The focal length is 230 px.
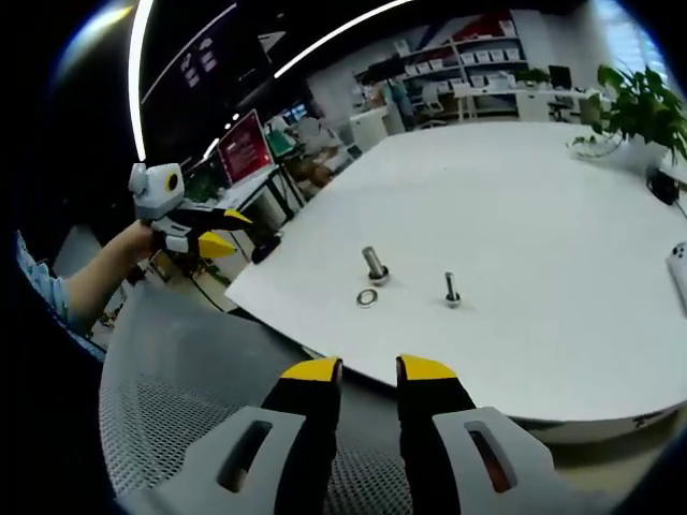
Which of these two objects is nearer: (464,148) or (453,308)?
(453,308)

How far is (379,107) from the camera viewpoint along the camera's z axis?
366.6 cm

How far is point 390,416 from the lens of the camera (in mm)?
209

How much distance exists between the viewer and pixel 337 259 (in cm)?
48.2

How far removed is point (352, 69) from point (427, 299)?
572.9cm

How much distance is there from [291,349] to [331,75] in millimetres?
5823

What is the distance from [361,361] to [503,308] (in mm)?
203

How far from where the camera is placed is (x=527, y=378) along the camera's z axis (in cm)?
17.2

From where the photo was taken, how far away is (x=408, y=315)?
30.9 centimetres

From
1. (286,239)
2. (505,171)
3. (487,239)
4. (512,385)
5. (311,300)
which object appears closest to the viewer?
(512,385)

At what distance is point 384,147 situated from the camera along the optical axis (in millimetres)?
1043

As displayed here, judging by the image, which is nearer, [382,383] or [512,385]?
[512,385]

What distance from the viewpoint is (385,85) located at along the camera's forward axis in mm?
3325

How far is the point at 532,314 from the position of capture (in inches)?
8.68

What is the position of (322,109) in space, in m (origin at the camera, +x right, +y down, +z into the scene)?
(-0.889, -3.572, 4.602)

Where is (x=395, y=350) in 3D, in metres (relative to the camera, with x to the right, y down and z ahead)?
(0.047, 0.120, 0.277)

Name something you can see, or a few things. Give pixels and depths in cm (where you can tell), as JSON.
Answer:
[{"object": "thinner bolt", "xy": [452, 289], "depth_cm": 27.0}, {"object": "upright threaded stud", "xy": [374, 265], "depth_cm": 35.4}, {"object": "white table", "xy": [559, 204]}, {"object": "potted plant", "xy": [642, 107]}, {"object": "small metal washer", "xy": [367, 297], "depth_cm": 36.7}]

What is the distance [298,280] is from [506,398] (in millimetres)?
439
